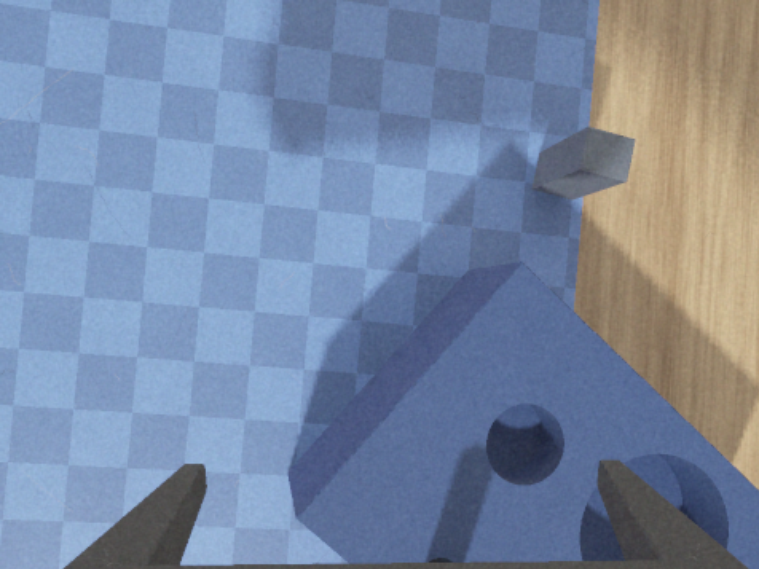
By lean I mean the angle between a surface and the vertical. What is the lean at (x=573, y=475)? About 90°.
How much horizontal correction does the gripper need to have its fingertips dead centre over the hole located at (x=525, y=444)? About 5.3 cm.
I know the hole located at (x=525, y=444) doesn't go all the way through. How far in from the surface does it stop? About 2.0 cm.
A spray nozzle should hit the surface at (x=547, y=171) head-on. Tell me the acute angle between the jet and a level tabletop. About 0°.
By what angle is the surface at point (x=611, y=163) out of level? About 0°.
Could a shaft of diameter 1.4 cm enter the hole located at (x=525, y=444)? Yes.
